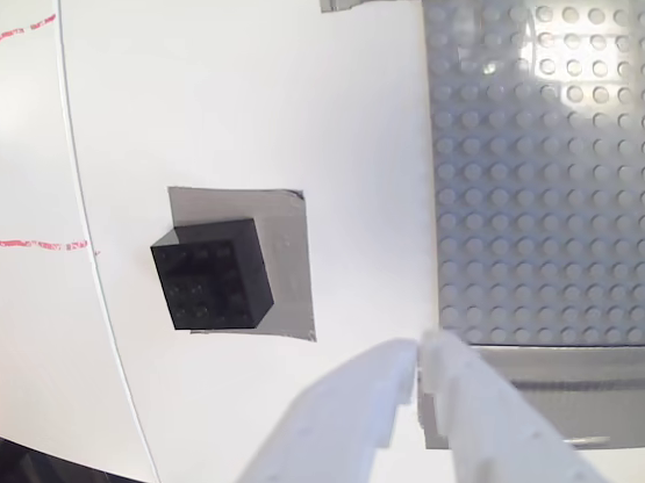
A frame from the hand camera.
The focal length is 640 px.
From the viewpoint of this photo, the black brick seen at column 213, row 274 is 205 mm away.
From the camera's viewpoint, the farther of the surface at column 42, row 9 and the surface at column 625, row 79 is the surface at column 42, row 9.
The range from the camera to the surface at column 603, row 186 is 179 mm.
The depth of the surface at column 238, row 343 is 237 mm.
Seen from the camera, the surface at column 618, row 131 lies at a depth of 171 mm.
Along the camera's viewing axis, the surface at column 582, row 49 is 166 mm out.
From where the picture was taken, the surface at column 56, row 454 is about 302 mm away.
